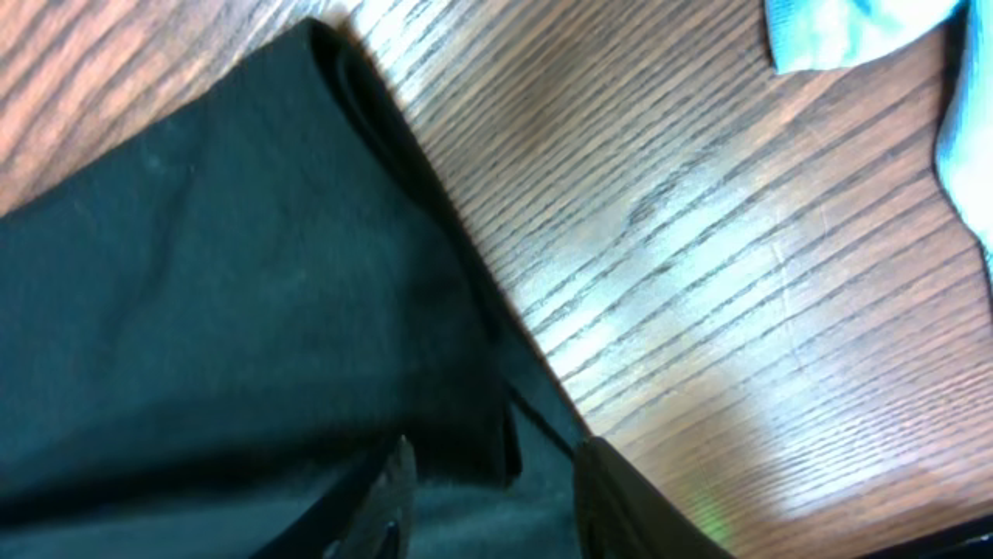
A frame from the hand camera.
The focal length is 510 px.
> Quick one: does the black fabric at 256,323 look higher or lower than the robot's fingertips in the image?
higher
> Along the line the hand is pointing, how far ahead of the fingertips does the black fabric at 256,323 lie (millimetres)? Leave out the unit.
62
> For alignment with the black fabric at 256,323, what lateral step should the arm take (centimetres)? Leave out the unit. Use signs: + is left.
+7.2
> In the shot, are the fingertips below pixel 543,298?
yes
